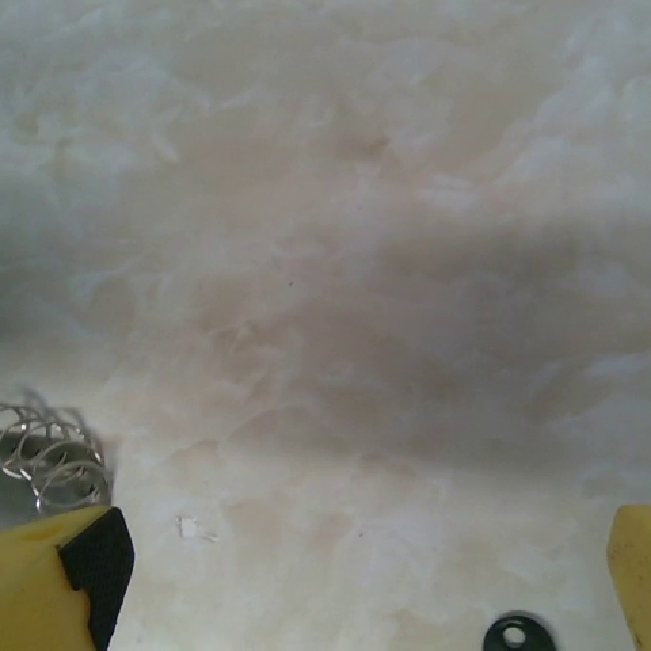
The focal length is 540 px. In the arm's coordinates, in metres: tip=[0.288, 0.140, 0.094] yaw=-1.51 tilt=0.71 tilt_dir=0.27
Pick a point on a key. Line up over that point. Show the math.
Key: pixel (516, 632)
Where the gripper would land: (412, 498)
Offset right in the picture: about 0.031 m
Offset up in the picture: about -0.039 m
Picture right, in the arm's axes = (cos(yaw), sin(yaw)) = (cos(-1.51), sin(-1.51)) = (0.061, -0.998)
Picture up, in the arm's axes = (-sin(yaw), cos(yaw)) = (0.998, 0.061)
Move = offset right * picture right + offset up * picture up = 0.031 * (0.061, -0.998) + (-0.039) * (0.998, 0.061) = (-0.037, -0.033) m
New position = tip + move = (0.288, 0.140) + (-0.037, -0.033) = (0.251, 0.107) m
Distance to move = sqrt((-0.037)^2 + (-0.033)^2) = 0.050 m
Lined up already (within 0.02 m)? 0.050 >= 0.02, so no
